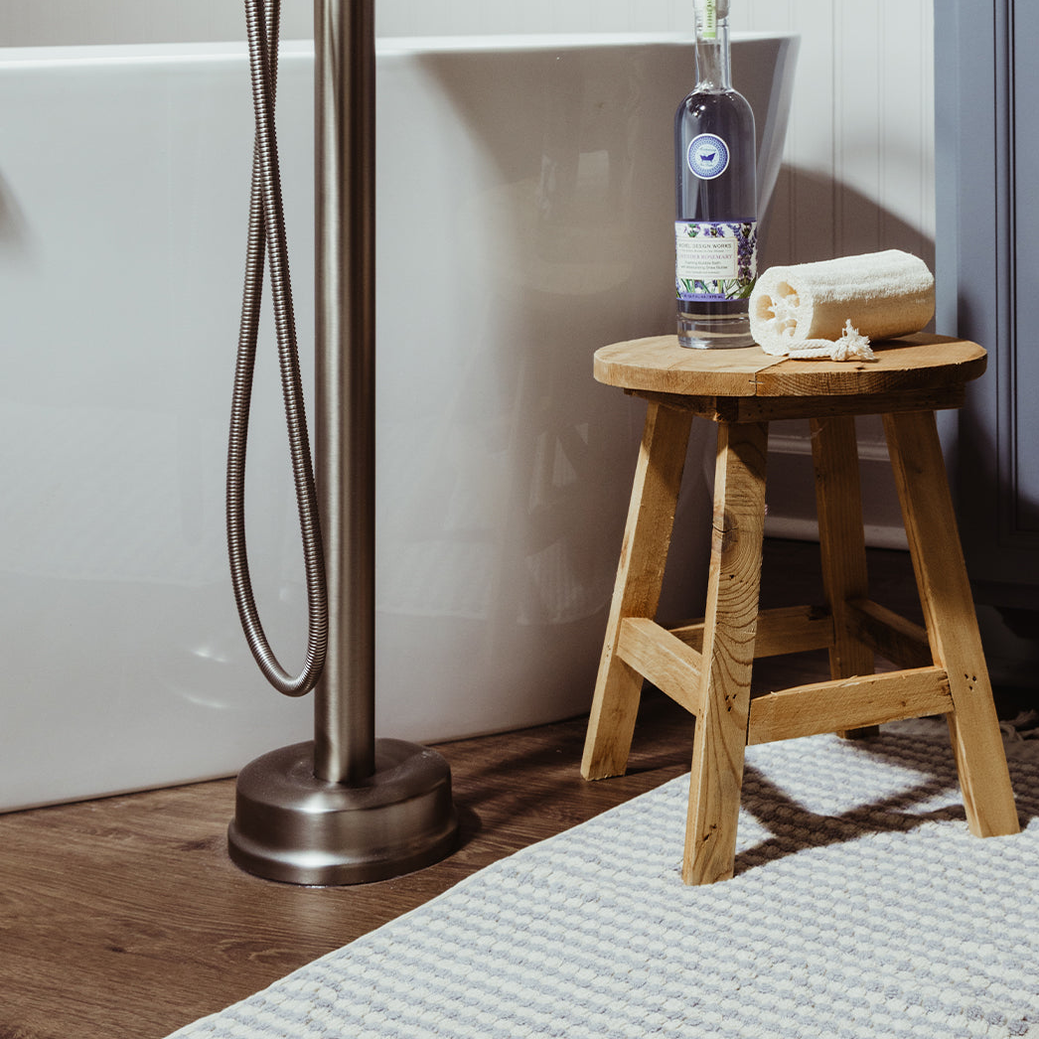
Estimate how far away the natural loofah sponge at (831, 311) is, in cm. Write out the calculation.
Edges: (749, 323), (935, 296)
Physical size ≈ 14.7 cm
Size in the image = √((935 − 749)² + (323 − 296)²) = 188 px
Focal length ≈ 3690 px
Distance from the camera = focal length × physical size ÷ size in the image = 3690 × 14.7 ÷ 188 = 288.5 cm
